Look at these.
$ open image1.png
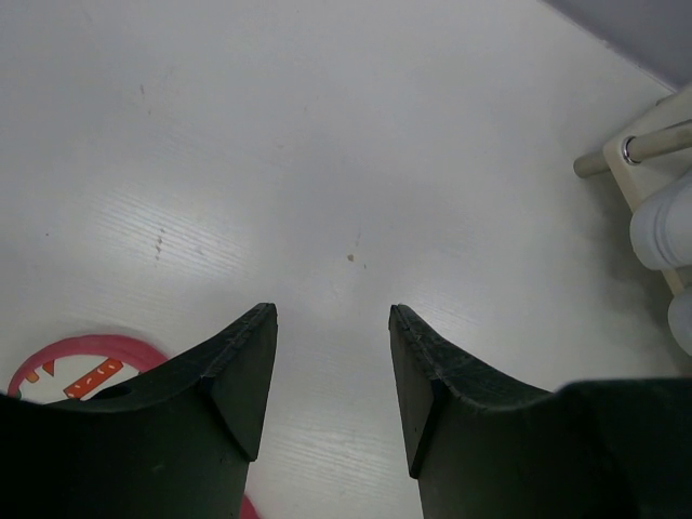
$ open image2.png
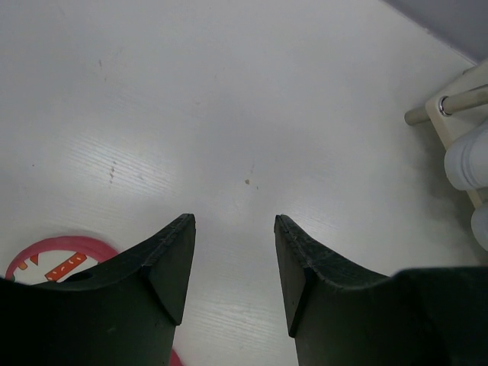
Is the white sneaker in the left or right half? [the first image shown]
right
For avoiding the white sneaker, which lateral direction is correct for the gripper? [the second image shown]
left
